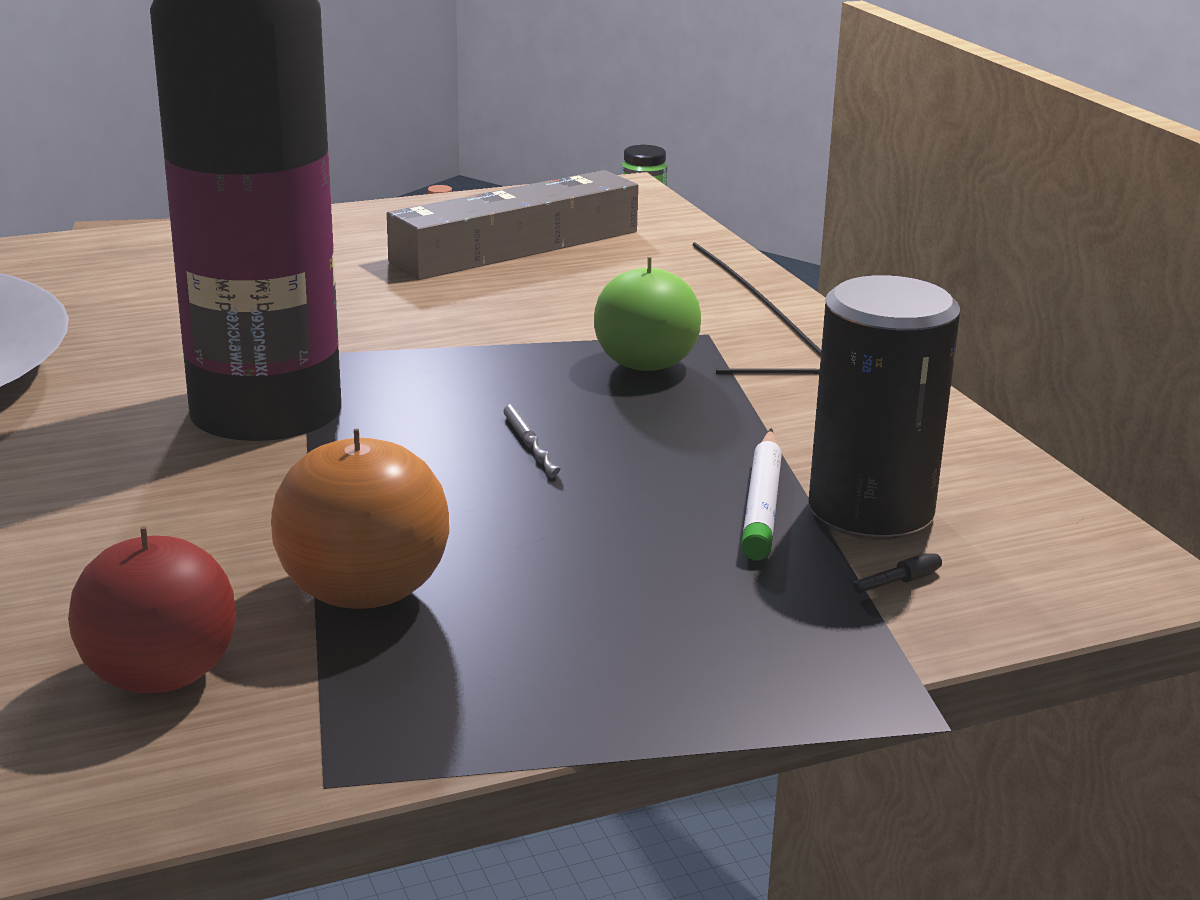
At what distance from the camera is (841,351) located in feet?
2.693

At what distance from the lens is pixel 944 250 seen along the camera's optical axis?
1.350 meters

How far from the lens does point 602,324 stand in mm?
1021

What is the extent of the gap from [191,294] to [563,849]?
123.4 centimetres

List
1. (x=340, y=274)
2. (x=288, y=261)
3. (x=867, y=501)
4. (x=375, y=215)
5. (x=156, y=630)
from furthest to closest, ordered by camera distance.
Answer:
(x=375, y=215)
(x=340, y=274)
(x=288, y=261)
(x=867, y=501)
(x=156, y=630)

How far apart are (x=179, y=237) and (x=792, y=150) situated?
300.6 centimetres

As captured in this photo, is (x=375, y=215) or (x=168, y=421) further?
(x=375, y=215)

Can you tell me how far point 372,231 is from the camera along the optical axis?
1271mm

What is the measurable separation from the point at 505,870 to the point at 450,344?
1.051 metres

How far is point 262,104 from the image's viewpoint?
86.4cm

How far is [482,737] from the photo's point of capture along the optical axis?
699 mm

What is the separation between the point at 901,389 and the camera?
815 millimetres

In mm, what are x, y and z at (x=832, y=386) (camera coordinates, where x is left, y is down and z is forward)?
(-116, -32, 833)

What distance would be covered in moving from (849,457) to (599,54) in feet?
10.873

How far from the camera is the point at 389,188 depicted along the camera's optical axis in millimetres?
4208

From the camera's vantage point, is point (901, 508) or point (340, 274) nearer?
point (901, 508)

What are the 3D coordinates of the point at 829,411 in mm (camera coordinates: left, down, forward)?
(-115, -19, 840)
